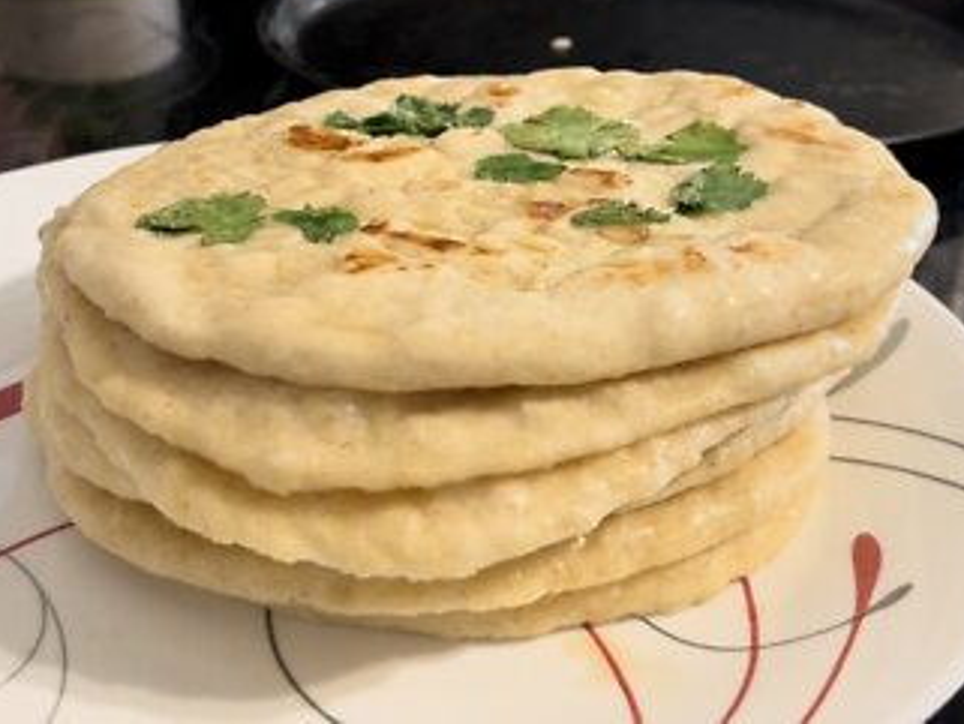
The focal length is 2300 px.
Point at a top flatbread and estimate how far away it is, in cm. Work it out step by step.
Position in the image: (500, 238)
Opposite edges: (61, 262), (932, 220)
Size in the image = sqrt((932 - 61)^2 + (262 - 220)^2) = 872 px
Actual size ≈ 17.3 cm
Depth = focal length * actual size / size in the image = 2300 * 17.3 / 872 = 45.6 cm
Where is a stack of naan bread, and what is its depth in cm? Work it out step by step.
Position in the image: (469, 349)
Opposite edges: (28, 404), (911, 268)
Size in the image = sqrt((911 - 28)^2 + (404 - 268)^2) = 893 px
Actual size ≈ 17.4 cm
Depth = focal length * actual size / size in the image = 2300 * 17.4 / 893 = 44.8 cm
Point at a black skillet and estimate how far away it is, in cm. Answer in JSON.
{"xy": [674, 22], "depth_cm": 83.7}
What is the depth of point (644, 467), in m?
0.439
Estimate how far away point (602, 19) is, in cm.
84.5
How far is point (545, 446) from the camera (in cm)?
42.9
